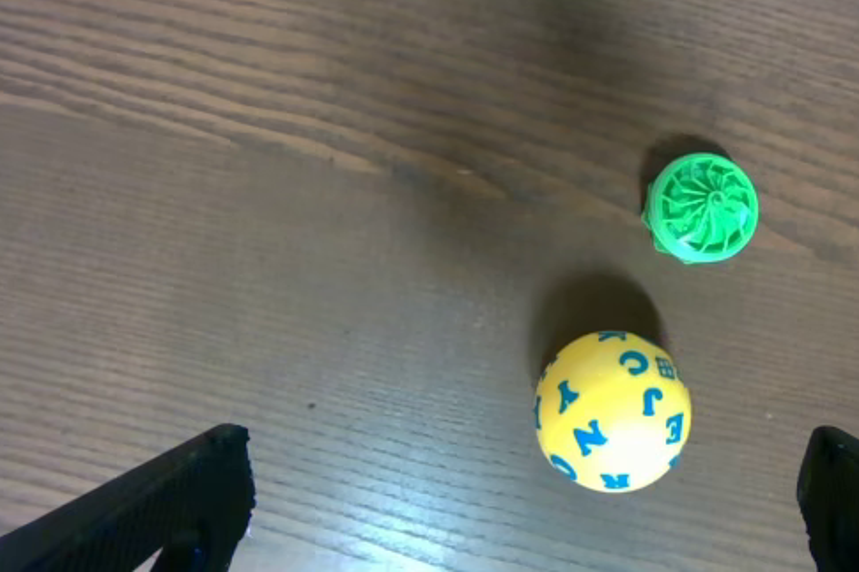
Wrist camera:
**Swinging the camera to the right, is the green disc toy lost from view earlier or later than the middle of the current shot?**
Later.

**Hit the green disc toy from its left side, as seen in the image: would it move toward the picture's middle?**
No.

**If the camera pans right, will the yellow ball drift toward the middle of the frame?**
Yes.

